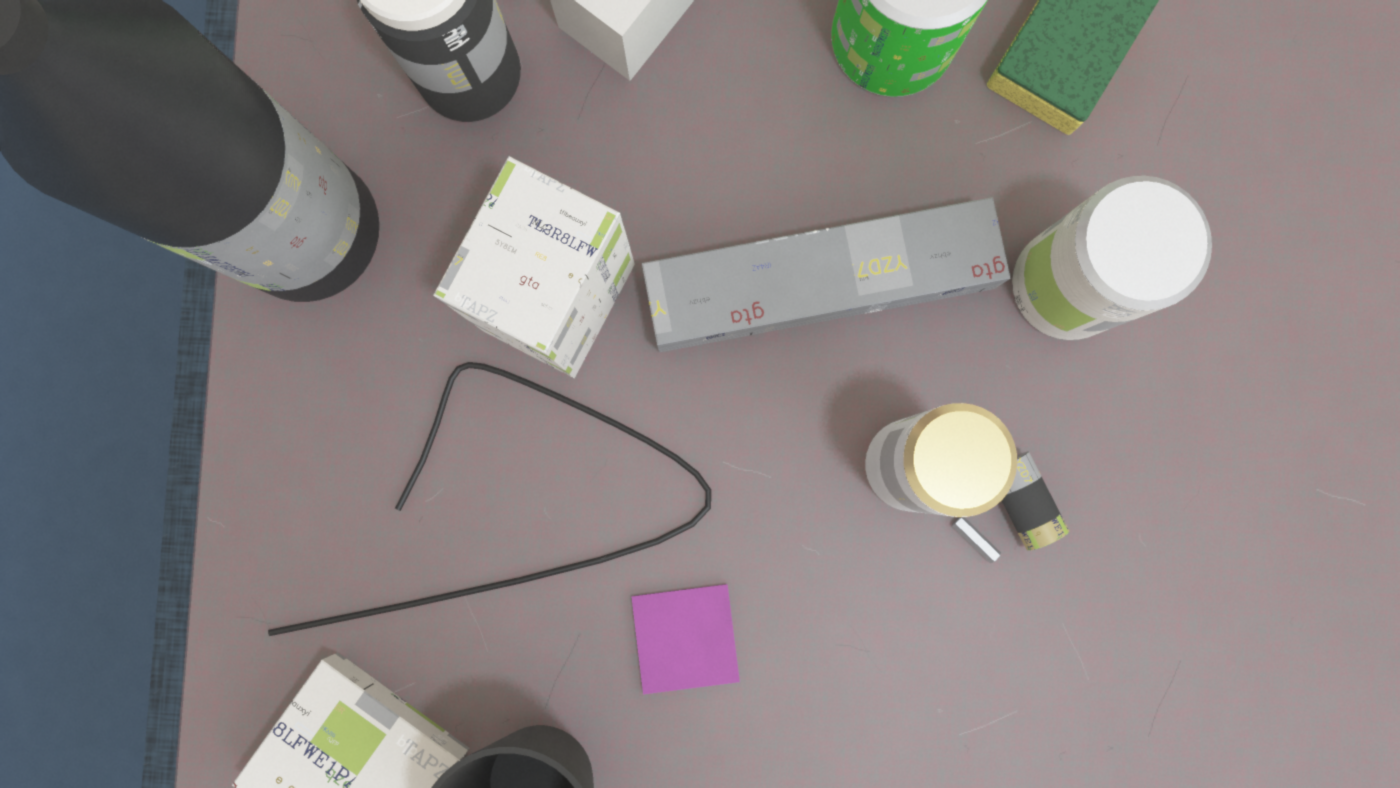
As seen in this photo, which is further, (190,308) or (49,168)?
(190,308)

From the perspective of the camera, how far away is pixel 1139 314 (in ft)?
1.88

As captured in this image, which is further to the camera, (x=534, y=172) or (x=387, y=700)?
(x=387, y=700)

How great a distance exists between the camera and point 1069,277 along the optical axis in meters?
0.58

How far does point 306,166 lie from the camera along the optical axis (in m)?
0.55

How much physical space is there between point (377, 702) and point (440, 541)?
0.309 feet

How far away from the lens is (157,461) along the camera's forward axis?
1287 mm

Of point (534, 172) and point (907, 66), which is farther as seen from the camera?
point (907, 66)

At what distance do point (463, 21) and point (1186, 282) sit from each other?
14.53 inches

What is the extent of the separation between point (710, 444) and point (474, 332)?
15.2 cm

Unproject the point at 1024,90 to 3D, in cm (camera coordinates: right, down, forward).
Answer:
(18.6, -17.4, 66.3)

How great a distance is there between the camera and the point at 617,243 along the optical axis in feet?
1.93

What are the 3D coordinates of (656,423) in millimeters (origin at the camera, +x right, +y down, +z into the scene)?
(-25, 17, 671)

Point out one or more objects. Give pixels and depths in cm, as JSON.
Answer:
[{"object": "tile", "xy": [685, 639], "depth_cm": 65.7}, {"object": "battery", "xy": [1033, 507], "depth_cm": 64.2}]

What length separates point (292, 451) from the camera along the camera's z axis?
670 millimetres

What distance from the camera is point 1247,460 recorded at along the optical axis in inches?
26.36

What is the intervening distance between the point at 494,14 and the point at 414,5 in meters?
0.07

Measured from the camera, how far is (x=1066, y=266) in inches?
22.73
